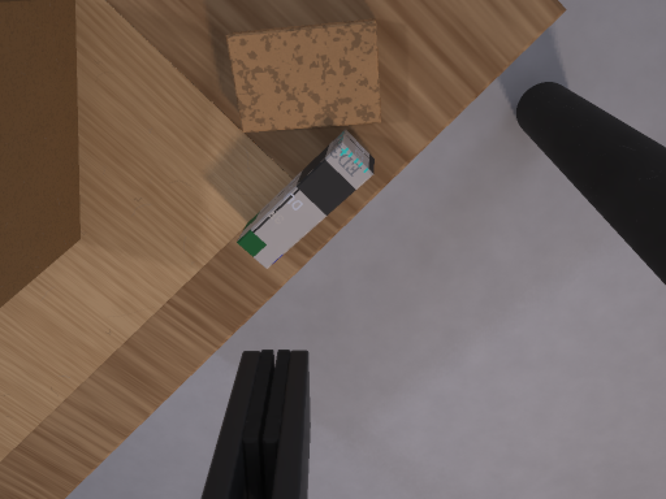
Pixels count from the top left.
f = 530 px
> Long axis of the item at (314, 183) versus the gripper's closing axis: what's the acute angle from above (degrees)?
about 45°
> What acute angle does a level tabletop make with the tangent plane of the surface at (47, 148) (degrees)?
about 90°
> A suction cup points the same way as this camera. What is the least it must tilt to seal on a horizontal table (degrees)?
about 28°
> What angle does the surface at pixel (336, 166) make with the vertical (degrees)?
about 90°
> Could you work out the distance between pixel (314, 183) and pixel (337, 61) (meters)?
about 0.05 m
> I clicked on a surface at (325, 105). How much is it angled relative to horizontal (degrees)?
about 0°
